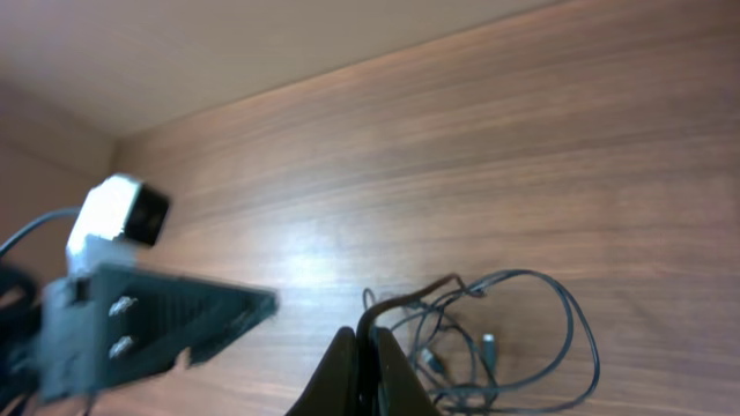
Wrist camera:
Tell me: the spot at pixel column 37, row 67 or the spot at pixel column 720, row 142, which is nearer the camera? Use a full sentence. Comparing how far the spot at pixel column 37, row 67 and the spot at pixel column 720, row 142 are from the camera, the nearer is the spot at pixel column 720, row 142.
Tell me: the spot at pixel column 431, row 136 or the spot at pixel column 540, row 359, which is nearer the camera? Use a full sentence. Comparing how far the spot at pixel column 431, row 136 and the spot at pixel column 540, row 359 are from the camera, the nearer is the spot at pixel column 540, row 359.
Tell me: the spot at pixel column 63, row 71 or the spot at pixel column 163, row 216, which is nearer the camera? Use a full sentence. Comparing how far the spot at pixel column 63, row 71 and the spot at pixel column 163, row 216 are from the camera, the nearer is the spot at pixel column 163, row 216.
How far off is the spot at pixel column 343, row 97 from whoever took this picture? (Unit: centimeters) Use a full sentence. From where the picture was taken, the spot at pixel column 343, row 97 is about 64.1 cm away.
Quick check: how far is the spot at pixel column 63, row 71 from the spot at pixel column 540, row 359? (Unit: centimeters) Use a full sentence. The actual distance between the spot at pixel column 63, row 71 and the spot at pixel column 540, row 359 is close to 92.4 cm.
